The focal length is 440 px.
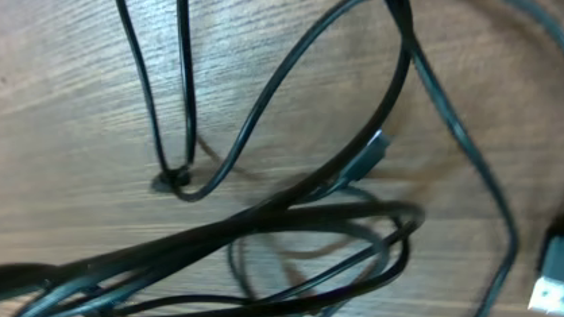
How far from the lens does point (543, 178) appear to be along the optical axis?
0.478 ft

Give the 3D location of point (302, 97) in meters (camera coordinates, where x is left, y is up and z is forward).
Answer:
(-0.008, 0.024, 0.176)

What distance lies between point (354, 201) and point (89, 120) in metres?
0.151

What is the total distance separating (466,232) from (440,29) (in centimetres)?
7.3

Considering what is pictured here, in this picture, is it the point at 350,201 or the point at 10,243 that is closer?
the point at 350,201

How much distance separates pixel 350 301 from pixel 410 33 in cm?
11.5

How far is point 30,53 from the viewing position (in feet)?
0.794

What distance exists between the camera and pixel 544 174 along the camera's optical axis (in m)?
0.145

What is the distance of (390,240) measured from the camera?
0.176 m

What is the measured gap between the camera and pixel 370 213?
6.69 inches

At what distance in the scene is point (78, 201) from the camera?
10.28 inches

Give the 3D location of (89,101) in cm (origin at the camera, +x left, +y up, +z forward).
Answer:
(10.3, 3.0, 23.2)

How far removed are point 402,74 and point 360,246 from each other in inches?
2.83

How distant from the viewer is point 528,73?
0.459ft

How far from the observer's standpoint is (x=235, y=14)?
0.179 metres

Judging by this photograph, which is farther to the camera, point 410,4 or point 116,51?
point 116,51

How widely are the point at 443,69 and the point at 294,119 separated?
5.9 cm

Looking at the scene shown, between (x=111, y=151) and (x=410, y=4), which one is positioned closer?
(x=410, y=4)

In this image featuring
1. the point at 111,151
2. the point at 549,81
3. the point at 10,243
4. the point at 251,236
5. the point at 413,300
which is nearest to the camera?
the point at 549,81

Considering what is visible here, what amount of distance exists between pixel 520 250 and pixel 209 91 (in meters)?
0.138

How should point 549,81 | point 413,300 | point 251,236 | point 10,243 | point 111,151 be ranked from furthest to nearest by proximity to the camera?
1. point 10,243
2. point 111,151
3. point 251,236
4. point 413,300
5. point 549,81

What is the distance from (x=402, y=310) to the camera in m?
0.183

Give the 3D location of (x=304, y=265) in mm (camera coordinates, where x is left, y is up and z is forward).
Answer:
(-10, -49, 199)
